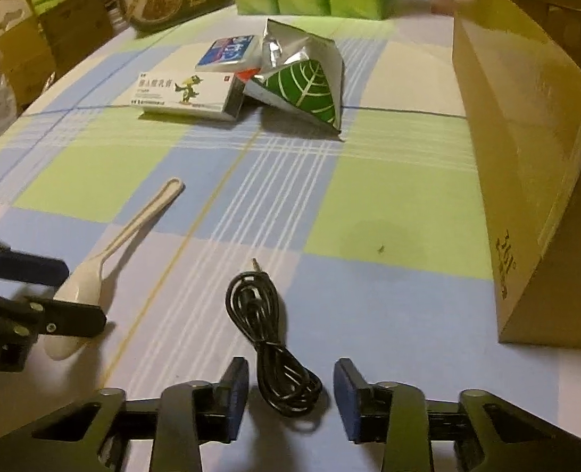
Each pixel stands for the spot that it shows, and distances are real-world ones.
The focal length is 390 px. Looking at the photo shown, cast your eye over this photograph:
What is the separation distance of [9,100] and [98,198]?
1.051m

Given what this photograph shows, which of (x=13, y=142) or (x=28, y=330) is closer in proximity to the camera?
(x=28, y=330)

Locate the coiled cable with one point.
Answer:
[276, 351]

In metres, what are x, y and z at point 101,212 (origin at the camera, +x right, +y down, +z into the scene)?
(-0.142, -0.020, 0.277)

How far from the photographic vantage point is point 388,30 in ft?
1.499

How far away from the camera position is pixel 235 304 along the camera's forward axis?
0.190 meters

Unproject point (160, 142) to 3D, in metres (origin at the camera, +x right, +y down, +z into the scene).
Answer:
(-0.114, -0.085, 0.335)

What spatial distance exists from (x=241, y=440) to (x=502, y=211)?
0.166 metres

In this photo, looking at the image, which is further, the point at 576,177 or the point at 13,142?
the point at 13,142

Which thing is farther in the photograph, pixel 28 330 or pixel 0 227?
pixel 0 227

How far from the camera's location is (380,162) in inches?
10.73

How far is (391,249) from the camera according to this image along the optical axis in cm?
21.7

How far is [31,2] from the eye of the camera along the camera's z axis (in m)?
1.091

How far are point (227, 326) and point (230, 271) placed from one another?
0.036m

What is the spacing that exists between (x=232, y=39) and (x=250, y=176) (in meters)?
0.226

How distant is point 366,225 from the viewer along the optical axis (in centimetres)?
23.3

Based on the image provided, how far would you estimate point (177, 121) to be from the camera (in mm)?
357

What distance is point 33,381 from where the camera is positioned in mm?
183
